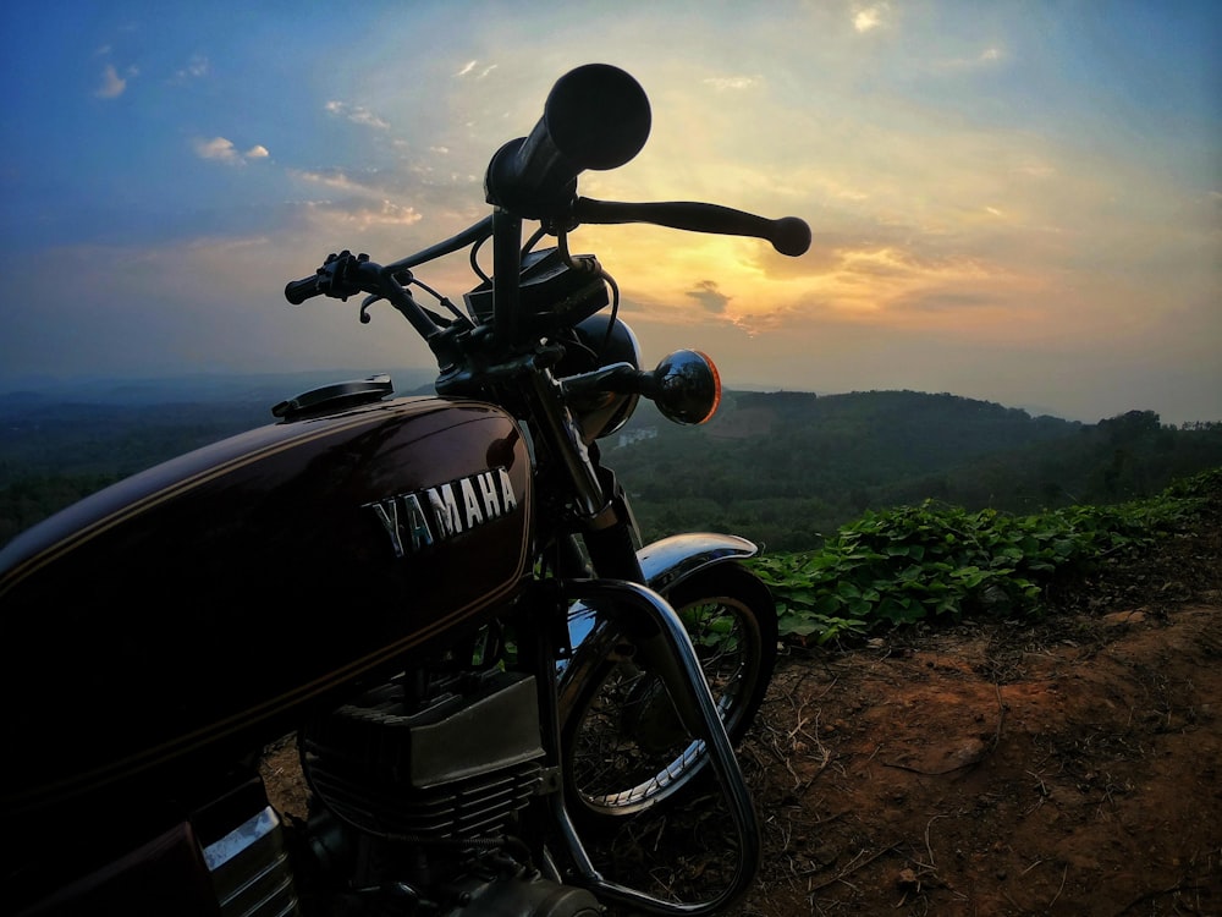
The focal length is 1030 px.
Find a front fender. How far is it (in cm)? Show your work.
Pixel: (665, 571)
Endpoints: (560, 664), (738, 537)
Size in pixels = sqrt((738 - 560)**2 + (664 - 537)**2) = 219 px
True size ~ 32.0 cm
Distance = focal length * true size / size in pixels = 1030 * 32.0 / 219 = 150.5 cm
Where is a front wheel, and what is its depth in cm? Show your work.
Pixel: (643, 710)
Endpoints: (572, 811), (765, 586)
Size in pixels = sqrt((765 - 572)**2 + (811 - 586)**2) = 296 px
True size ~ 47.4 cm
Distance = focal length * true size / size in pixels = 1030 * 47.4 / 296 = 164.9 cm
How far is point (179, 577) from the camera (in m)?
0.869
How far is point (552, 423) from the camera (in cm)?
122.6
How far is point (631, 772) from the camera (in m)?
1.678
